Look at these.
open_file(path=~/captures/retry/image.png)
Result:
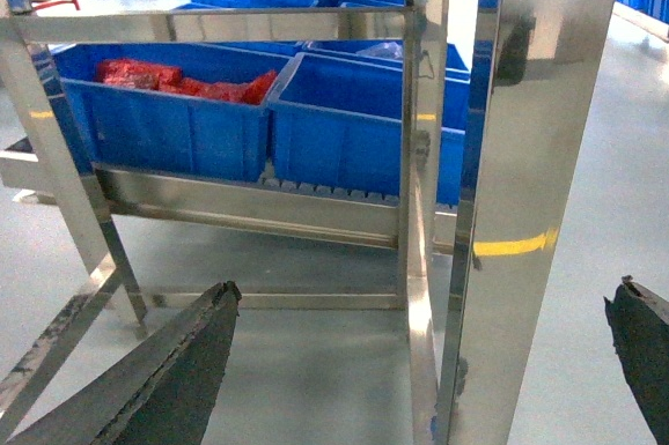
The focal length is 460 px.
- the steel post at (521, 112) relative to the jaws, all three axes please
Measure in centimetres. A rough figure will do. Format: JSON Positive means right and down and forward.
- {"right_cm": 4, "down_cm": -1, "forward_cm": 8}
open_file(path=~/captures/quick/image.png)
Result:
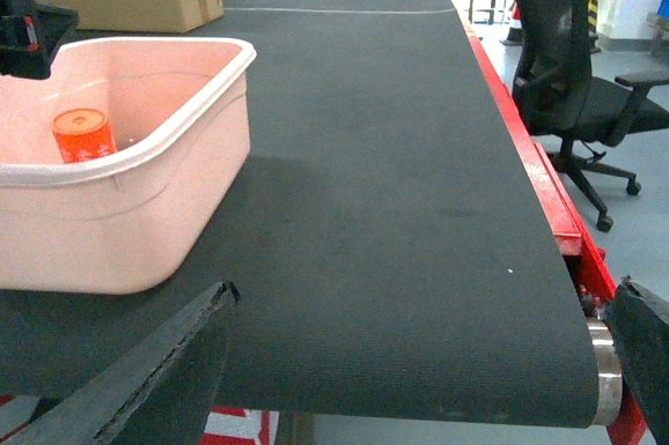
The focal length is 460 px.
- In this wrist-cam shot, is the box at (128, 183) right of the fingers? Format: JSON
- {"estimate": false}
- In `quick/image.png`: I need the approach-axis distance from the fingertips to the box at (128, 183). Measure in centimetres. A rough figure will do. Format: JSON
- {"estimate_cm": 21}
